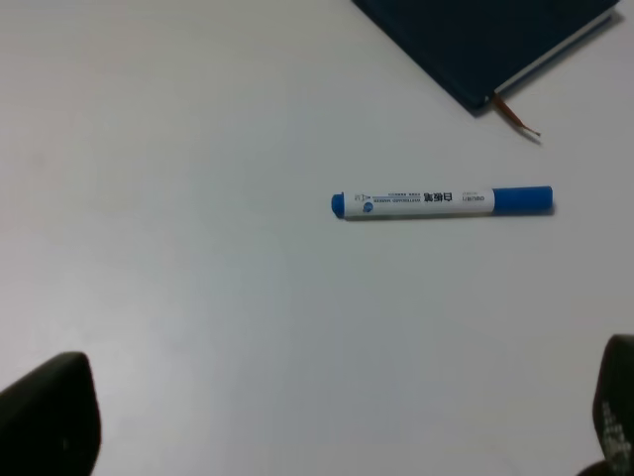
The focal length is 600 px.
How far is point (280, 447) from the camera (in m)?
0.335
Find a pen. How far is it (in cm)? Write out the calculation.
Pixel: (527, 198)
Edges: (332, 206), (552, 199)
Span in pixels = √((552 - 332)² + (206 - 199)²) = 220 px
True span ≈ 14.2 cm
Distance from the camera = focal length × true span / span in pixels = 600 × 14.2 / 220 = 38.7 cm
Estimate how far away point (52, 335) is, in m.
0.361
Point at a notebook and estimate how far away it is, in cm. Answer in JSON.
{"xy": [476, 47], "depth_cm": 43.7}
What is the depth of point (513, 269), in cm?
38.2
